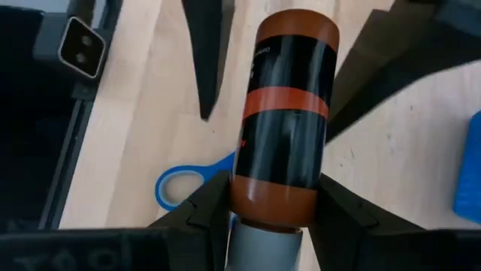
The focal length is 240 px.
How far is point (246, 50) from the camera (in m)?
0.24
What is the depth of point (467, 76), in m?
0.22
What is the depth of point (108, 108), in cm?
24.0
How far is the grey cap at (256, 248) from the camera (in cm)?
7.4
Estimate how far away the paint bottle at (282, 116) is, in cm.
7.8
